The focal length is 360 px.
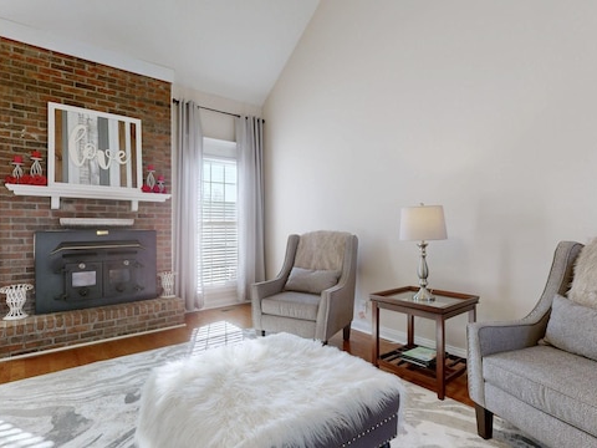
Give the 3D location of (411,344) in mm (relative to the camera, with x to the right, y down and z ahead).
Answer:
(965, 1029, 3083)

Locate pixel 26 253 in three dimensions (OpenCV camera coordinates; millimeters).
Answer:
(-2526, 271, 3304)

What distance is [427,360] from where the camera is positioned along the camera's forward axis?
2.59 m

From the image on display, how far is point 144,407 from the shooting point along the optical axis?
1451 millimetres

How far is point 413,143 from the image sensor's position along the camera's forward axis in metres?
3.23

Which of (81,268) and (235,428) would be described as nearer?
(235,428)

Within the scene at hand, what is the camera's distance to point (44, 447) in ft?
5.74

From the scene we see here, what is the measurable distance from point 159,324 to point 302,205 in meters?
2.08

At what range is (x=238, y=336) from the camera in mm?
3486

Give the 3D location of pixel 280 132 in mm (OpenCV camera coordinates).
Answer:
(-242, -1224, 4790)

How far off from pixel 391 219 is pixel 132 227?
276 cm

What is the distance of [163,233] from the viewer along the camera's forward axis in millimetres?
4148

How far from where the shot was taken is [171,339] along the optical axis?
3443mm

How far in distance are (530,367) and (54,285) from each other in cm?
373

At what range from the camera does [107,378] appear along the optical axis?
8.30ft

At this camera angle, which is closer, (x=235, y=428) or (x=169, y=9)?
(x=235, y=428)

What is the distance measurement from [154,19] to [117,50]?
53 centimetres

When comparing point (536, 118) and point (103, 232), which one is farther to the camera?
point (103, 232)

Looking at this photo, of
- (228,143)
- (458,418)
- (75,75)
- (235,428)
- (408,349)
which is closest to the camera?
(235,428)

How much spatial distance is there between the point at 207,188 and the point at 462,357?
346cm

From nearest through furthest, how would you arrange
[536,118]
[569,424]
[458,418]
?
1. [569,424]
2. [458,418]
3. [536,118]

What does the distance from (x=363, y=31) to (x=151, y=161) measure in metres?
2.69

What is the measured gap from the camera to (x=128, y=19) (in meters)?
3.57
